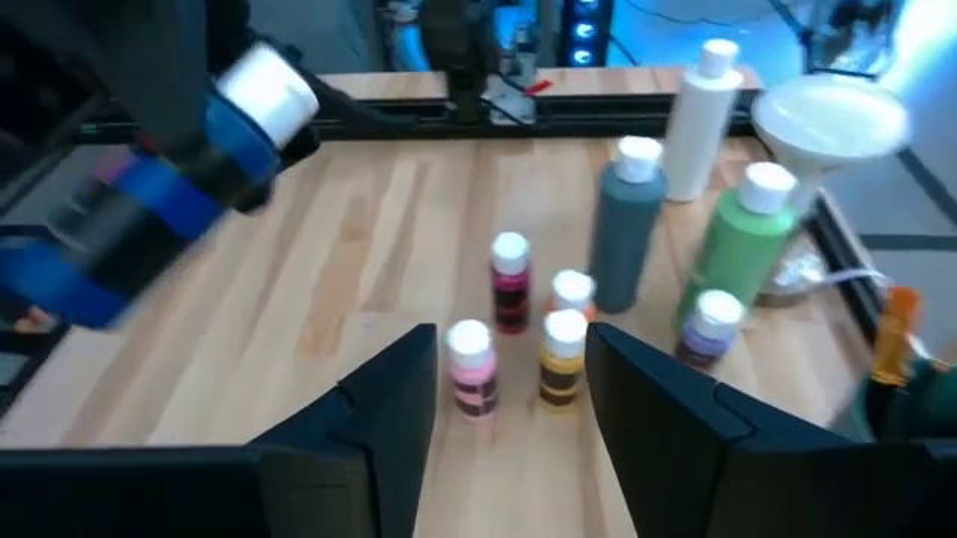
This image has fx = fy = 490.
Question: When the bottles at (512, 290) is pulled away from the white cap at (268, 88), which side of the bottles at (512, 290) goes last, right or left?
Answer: left

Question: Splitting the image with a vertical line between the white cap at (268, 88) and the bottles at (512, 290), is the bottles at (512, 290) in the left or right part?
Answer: right

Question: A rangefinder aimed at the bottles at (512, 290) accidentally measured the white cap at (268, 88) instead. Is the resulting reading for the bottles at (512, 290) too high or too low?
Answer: too low

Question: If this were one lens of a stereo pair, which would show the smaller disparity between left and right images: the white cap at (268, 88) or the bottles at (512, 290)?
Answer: the bottles

